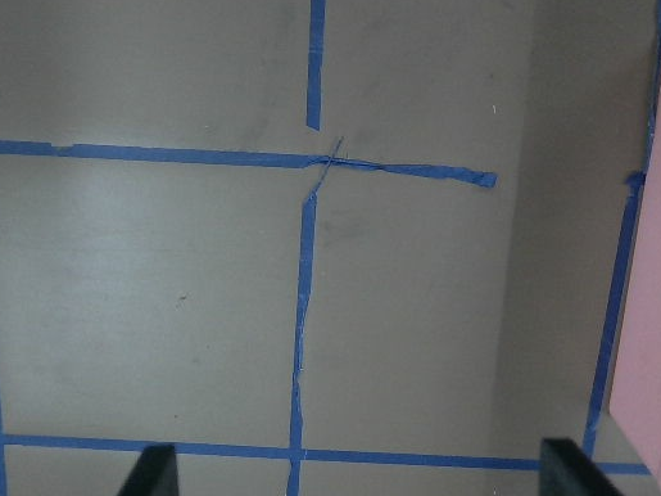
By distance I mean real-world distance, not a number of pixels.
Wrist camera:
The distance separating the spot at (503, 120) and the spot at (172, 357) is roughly 30.3 cm.
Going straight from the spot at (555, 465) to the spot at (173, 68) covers 36.1 cm.
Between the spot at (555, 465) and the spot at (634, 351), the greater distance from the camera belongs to the spot at (634, 351).
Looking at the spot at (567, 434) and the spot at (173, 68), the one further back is the spot at (567, 434).
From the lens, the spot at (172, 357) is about 46.1 cm away.
